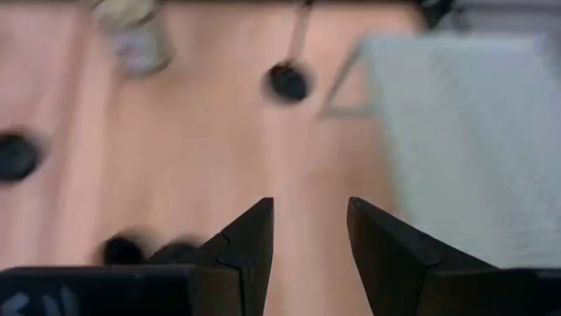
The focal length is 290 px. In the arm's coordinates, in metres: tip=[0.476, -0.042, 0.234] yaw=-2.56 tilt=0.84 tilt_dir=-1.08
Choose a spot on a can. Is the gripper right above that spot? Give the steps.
Can: pixel (129, 22)
Going straight down, the gripper lands at: (272, 272)
Error right in the image ~ -0.170 m
Error up in the image ~ 0.244 m
Image right, in the arm's axes = (cos(yaw), sin(yaw)) = (cos(-2.56), sin(-2.56)) = (-0.836, -0.549)
Image up, in the arm's axes = (-sin(yaw), cos(yaw)) = (0.549, -0.836)
Move = error right * image right + error up * image up = -0.170 * (-0.836, -0.549) + 0.244 * (0.549, -0.836) = (0.276, -0.111) m
Goal = tip + move = (0.476, -0.042) + (0.276, -0.111) = (0.752, -0.153) m
Length of the move = sqrt(0.276**2 + (-0.111)**2) = 0.297 m
Lined up (within 0.02 m)? 0.297 >= 0.02, so no
